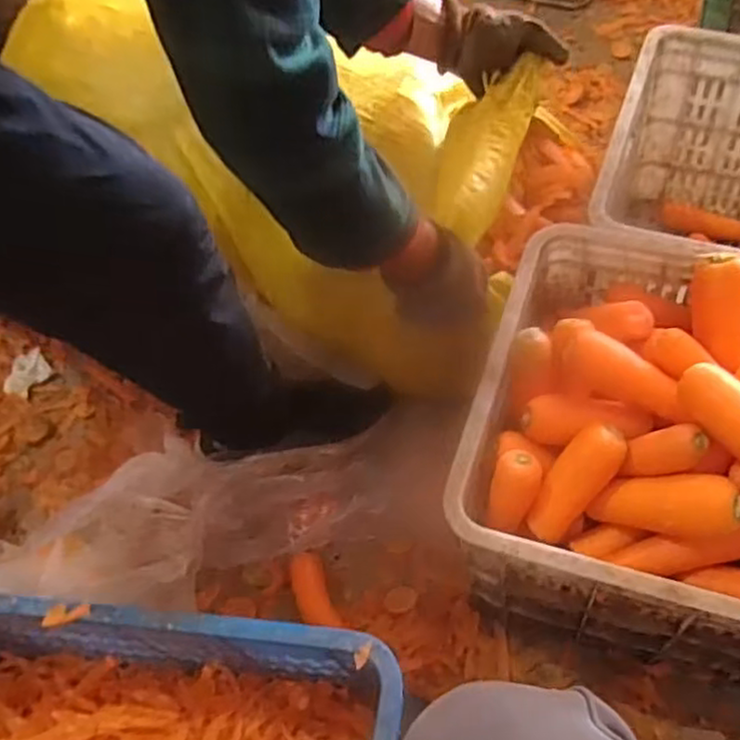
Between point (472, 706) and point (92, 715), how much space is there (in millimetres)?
453

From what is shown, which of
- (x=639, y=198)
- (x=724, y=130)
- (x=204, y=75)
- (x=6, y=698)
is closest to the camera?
(x=204, y=75)

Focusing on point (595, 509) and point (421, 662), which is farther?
point (421, 662)

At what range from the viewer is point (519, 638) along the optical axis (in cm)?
74.8

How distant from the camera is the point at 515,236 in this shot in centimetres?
77.9

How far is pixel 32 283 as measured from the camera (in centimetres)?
61.0

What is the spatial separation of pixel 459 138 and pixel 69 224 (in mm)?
387

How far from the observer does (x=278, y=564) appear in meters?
0.843

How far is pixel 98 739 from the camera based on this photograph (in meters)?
0.656

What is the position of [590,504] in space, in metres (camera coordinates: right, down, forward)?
(0.199, 0.121, 0.603)

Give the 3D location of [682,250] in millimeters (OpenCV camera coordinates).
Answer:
(307, -116, 667)

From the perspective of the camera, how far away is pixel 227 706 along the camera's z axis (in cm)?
65.1

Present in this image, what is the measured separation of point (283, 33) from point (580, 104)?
0.836 m

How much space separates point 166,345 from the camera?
0.656 m

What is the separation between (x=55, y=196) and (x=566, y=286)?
468 mm

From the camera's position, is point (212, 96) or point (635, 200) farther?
point (635, 200)

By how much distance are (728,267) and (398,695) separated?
445 mm

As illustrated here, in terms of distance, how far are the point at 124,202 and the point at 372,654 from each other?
1.186ft

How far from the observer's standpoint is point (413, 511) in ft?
2.703

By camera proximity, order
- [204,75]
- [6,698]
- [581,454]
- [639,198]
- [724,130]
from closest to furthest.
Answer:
[204,75] < [581,454] < [6,698] < [724,130] < [639,198]

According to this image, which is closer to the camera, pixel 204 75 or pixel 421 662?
pixel 204 75

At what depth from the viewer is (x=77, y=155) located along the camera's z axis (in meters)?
0.511

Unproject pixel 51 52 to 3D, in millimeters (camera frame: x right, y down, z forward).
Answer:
(-339, -344, 912)
